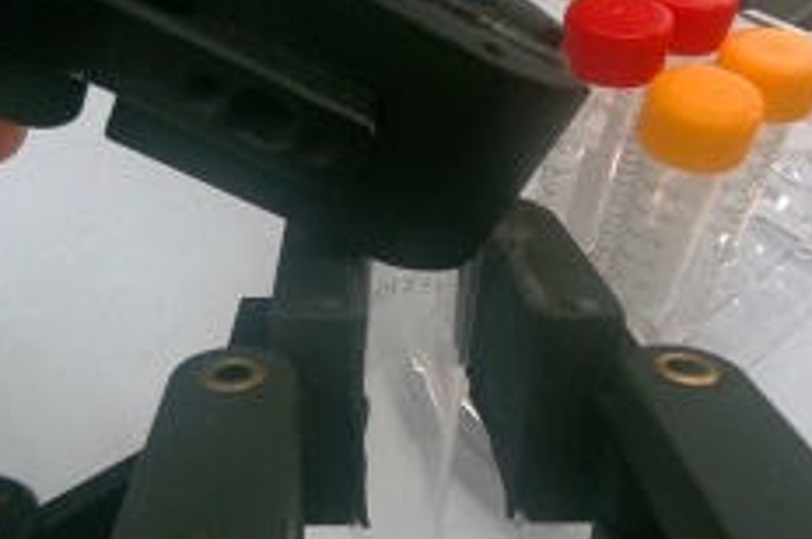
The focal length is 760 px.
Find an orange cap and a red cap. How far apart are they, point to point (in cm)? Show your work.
Orange cap: at (701, 103), depth ≈ 13.6 cm
Red cap: at (621, 22), depth ≈ 14.5 cm
Gap in the image plane ≈ 2.1 cm
Depth gap = 14.5 - 13.6 = 0.9 cm
Distance = sqrt(gap in the image plane^2 + depth gap^2) = sqrt(2.1^2 + 0.9^2) = 2.3 cm
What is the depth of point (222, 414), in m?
0.066
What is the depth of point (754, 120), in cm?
13.4
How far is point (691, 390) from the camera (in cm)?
6.9
